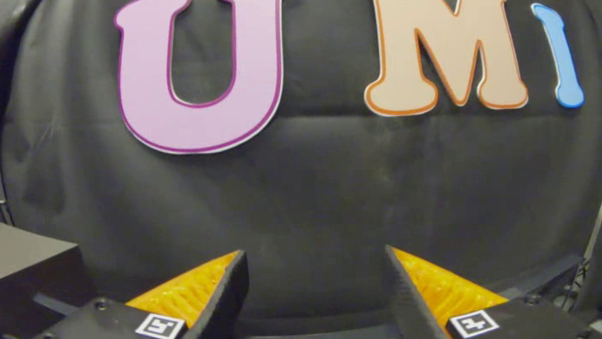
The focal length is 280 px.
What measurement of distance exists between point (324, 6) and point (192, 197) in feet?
0.927

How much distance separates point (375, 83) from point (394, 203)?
148 millimetres

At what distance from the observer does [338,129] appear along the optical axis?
0.277m

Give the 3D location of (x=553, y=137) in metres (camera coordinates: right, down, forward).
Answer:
(0.376, -0.044, 0.289)

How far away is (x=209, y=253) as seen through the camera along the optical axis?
0.284 meters

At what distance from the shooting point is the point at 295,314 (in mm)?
290

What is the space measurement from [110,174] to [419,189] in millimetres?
355

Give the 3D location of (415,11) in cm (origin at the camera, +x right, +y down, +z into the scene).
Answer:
(13.5, -21.6, 26.4)

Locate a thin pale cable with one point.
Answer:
(598,222)

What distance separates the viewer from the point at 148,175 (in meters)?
0.279

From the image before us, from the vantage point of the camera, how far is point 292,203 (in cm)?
28.2

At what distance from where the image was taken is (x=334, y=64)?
0.885ft

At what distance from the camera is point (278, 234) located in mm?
284

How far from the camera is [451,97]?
0.278 m

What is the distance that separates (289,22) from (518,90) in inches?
12.52
